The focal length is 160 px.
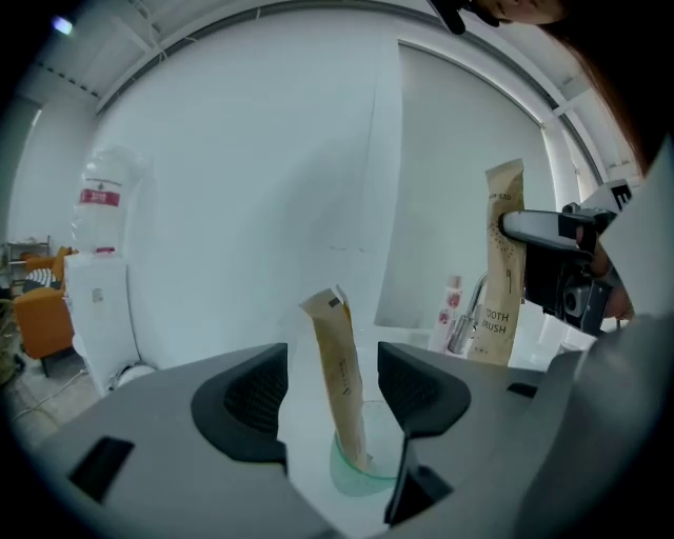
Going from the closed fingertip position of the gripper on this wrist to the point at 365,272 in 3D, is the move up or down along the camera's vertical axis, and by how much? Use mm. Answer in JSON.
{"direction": "up", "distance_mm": 44}

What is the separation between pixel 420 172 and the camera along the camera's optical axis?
537 mm

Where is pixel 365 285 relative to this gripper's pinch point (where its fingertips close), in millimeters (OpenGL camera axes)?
(71, 7, -308)

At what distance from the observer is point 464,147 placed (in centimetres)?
52.4

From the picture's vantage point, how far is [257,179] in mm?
397

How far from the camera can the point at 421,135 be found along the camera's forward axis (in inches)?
20.64

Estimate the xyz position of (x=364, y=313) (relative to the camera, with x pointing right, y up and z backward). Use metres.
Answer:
(0.079, -0.124, -0.426)

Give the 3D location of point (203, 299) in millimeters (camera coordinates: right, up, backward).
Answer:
(-432, -102, -426)

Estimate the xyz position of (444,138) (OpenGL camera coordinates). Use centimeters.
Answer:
(49.9, 59.9, -52.3)

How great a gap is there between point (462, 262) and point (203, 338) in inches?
40.70

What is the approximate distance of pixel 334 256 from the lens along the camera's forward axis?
412 mm

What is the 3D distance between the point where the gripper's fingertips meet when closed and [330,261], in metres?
0.313

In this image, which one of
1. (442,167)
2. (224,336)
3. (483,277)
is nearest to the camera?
(483,277)

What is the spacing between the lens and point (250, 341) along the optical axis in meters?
0.433

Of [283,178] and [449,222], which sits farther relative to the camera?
[449,222]

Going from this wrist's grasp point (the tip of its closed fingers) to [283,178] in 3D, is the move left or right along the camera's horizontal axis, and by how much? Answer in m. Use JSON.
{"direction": "left", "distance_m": 0.154}

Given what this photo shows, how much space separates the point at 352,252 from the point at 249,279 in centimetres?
30.0

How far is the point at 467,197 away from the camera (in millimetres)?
541

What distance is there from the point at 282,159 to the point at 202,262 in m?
0.401

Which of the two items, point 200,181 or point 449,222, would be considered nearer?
point 200,181

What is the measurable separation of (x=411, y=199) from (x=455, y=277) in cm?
35.7

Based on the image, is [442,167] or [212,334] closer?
[212,334]

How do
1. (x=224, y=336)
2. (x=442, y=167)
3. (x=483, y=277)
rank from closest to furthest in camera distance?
(x=483, y=277) → (x=224, y=336) → (x=442, y=167)

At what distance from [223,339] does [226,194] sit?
0.462 meters

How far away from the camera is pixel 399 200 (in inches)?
21.54

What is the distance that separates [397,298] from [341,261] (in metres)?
0.297

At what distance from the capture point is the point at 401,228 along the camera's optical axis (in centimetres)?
55.4
